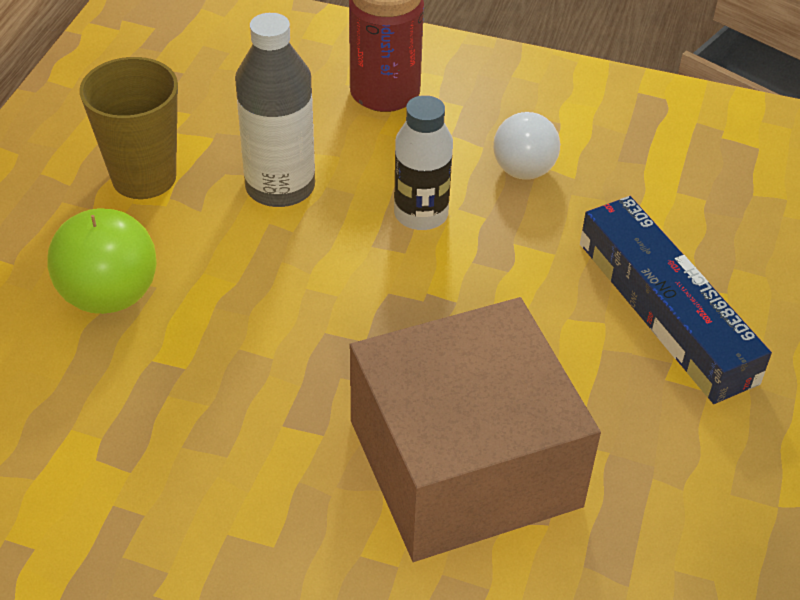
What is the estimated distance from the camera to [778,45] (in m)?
2.06

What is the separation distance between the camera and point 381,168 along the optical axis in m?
1.12

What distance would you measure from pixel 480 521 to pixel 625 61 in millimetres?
1548

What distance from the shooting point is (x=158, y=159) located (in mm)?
1060

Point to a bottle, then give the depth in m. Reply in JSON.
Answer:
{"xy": [423, 165], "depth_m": 1.019}

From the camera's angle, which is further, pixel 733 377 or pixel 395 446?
pixel 733 377

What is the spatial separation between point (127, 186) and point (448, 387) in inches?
14.87

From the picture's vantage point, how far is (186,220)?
42.29 inches

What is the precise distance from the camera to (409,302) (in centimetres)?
101.7

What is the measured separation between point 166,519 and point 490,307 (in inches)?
10.40

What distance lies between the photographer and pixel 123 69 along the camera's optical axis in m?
1.06

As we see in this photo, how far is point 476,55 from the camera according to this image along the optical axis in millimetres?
1232

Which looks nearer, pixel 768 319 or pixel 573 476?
pixel 573 476

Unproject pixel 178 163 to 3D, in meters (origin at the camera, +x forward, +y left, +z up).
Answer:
(1.121, 0.191, 0.118)

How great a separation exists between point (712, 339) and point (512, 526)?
209 mm

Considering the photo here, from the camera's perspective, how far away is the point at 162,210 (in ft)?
3.55

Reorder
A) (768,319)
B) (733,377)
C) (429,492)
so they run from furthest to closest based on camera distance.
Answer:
(768,319), (733,377), (429,492)

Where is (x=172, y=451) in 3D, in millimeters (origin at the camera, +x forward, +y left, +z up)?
(917, 161, -107)
